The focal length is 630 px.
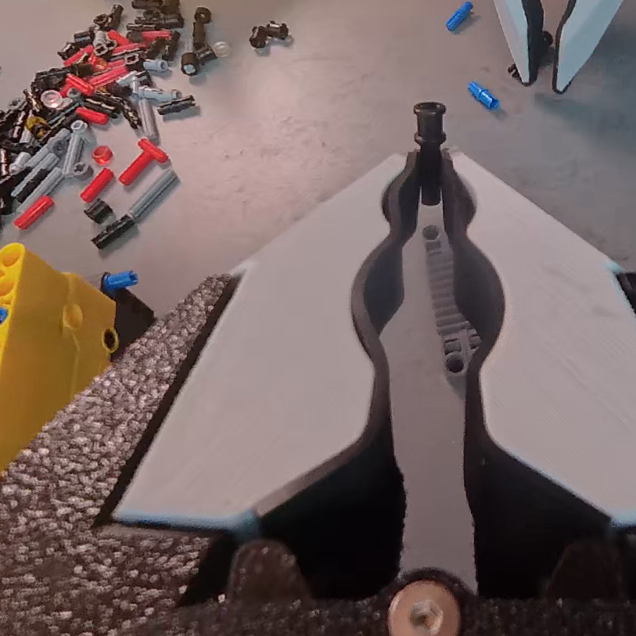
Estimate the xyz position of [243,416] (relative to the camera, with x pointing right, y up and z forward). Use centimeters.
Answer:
(-0.7, -1.0, 8.0)

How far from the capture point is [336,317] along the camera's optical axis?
0.297ft

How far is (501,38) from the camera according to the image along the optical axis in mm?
250

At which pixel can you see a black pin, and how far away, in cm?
[429,129], 13.3 cm

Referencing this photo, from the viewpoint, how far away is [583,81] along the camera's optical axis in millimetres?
228

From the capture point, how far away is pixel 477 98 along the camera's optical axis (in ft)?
0.780

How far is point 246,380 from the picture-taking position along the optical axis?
0.084 m

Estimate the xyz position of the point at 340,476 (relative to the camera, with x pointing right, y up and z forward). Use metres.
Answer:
(0.004, -0.016, 0.072)

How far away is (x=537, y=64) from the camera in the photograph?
221mm

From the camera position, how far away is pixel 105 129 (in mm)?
293

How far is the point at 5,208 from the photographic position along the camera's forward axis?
282 mm

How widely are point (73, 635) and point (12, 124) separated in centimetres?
29.0
